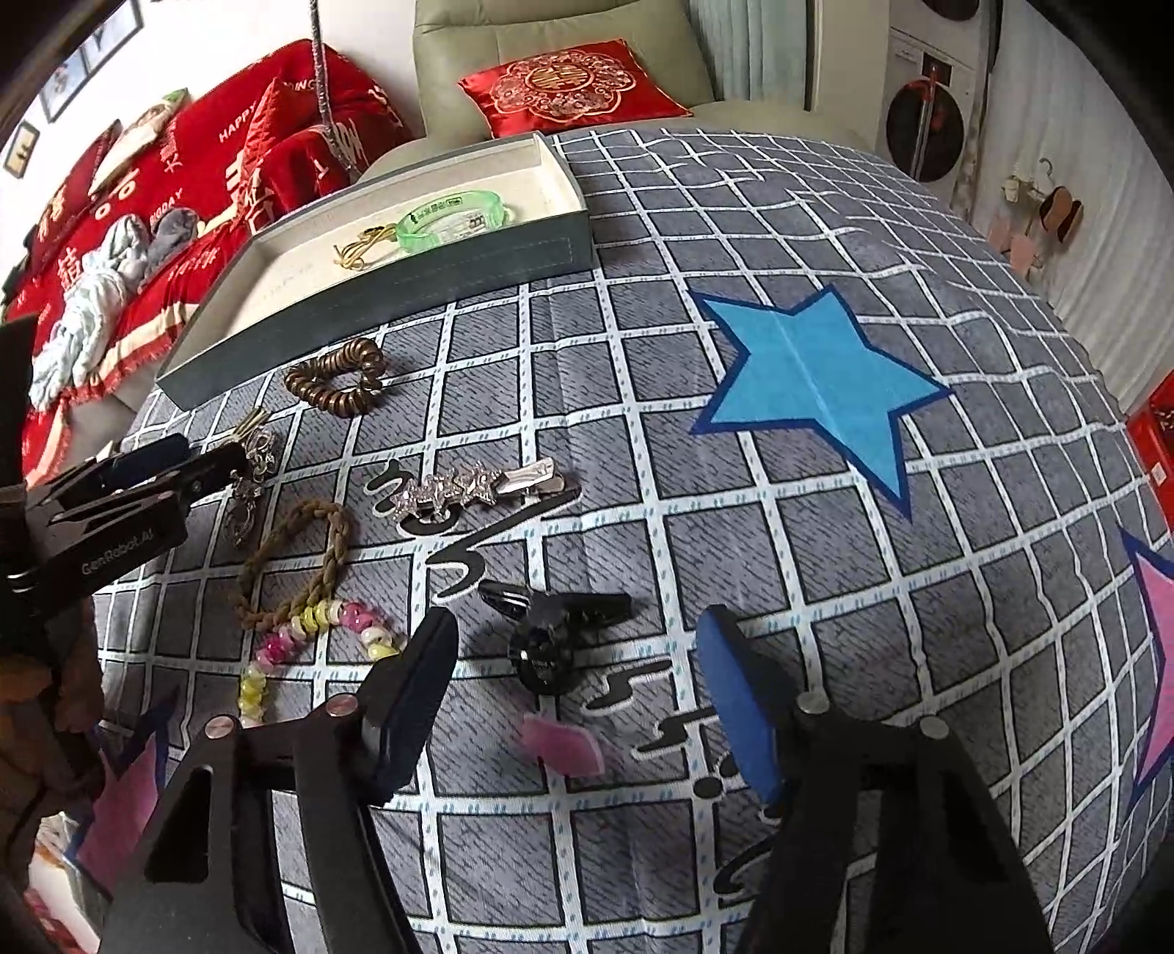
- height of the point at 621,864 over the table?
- About 0.0 centimetres.
